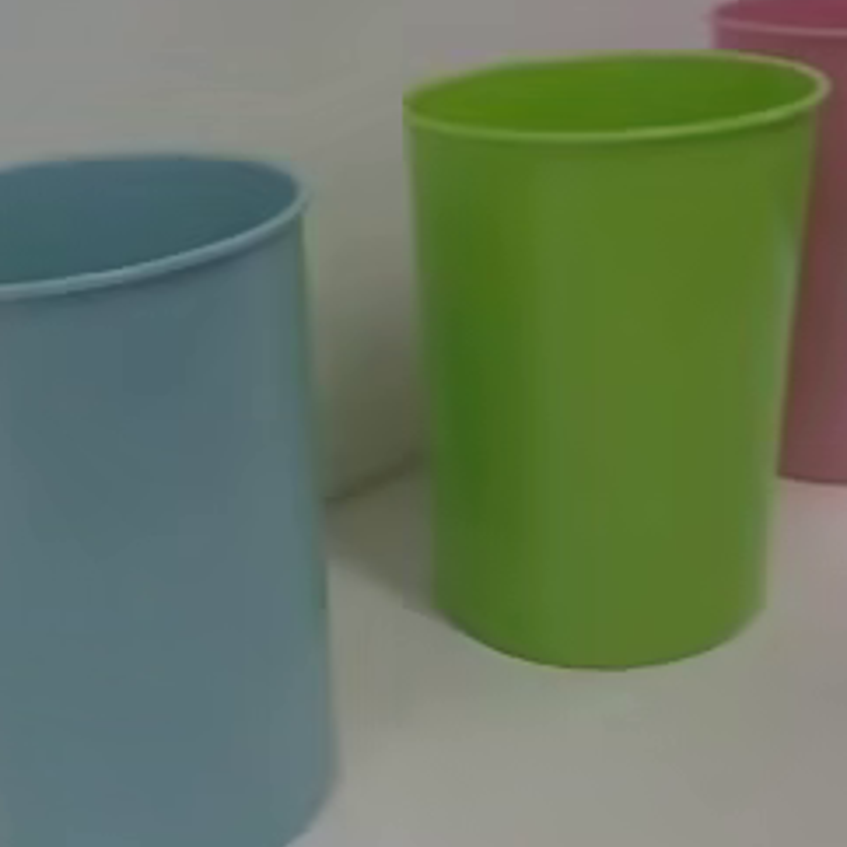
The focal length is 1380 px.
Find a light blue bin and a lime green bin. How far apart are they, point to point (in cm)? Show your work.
Light blue bin: pixel (85, 463), depth ≈ 39.6 cm
Lime green bin: pixel (607, 302), depth ≈ 50.2 cm
Offset across the image ≈ 18.5 cm
Depth offset = 50.2 − 39.6 = 10.6 cm
Distance = √(offset across the image² + depth offset²) = √(18.5² + 10.6²) = 21.3 cm
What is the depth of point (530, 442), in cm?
54.2
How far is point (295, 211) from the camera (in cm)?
40.7
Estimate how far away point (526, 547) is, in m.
0.569
